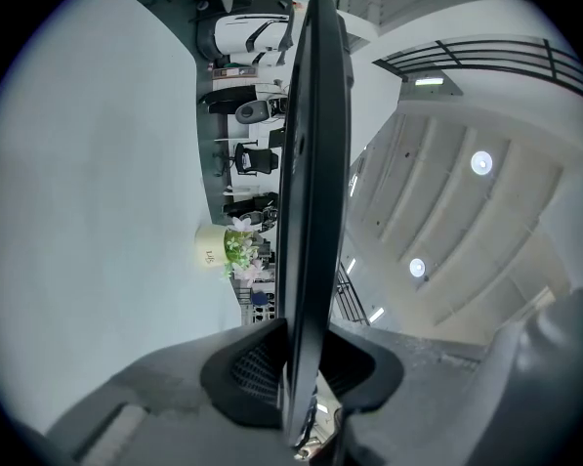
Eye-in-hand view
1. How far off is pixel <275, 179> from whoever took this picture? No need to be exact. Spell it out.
three hundred six centimetres
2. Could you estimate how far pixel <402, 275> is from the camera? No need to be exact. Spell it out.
four hundred forty-six centimetres
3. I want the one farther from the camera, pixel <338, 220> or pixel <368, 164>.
pixel <368, 164>
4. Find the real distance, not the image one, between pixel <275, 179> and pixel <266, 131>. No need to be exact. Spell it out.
ninety-eight centimetres
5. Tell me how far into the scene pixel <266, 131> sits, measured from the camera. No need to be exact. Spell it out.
two hundred forty centimetres
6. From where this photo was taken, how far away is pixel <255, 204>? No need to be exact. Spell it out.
two hundred fifty-one centimetres
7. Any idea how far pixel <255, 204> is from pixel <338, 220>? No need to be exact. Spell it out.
two hundred fifty-seven centimetres
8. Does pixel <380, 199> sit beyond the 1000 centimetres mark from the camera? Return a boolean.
false
